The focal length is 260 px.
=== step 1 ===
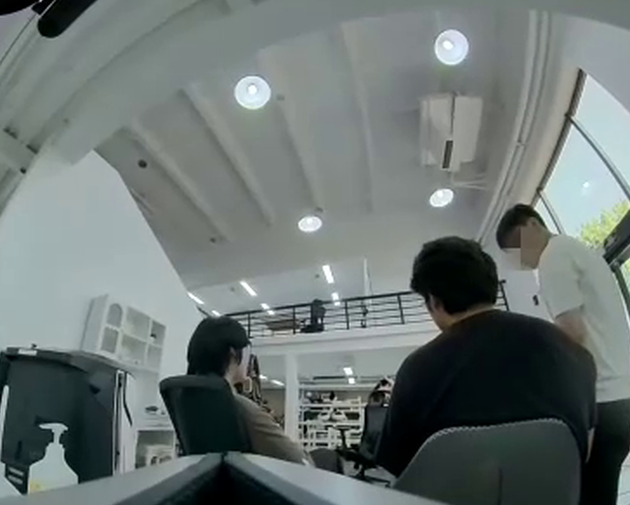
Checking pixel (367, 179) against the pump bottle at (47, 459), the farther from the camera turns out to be pixel (367, 179).
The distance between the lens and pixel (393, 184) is 560.9 cm.
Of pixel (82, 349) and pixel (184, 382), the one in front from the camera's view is pixel (184, 382).
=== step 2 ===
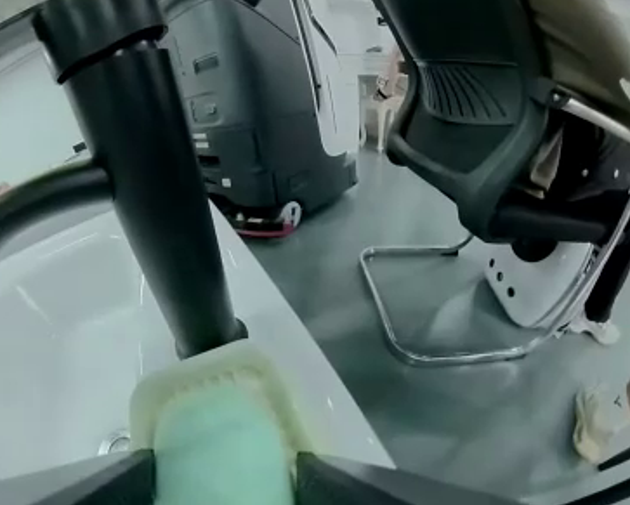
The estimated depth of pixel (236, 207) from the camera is 109.0 cm.
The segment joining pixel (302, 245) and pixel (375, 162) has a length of 114.4 cm.
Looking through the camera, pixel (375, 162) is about 193.8 cm away.
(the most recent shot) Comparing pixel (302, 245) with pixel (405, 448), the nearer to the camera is pixel (405, 448).
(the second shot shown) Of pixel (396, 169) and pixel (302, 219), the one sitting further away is pixel (396, 169).
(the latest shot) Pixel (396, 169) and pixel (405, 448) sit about 168.3 cm from each other.
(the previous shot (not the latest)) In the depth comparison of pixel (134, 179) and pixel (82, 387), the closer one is pixel (82, 387).
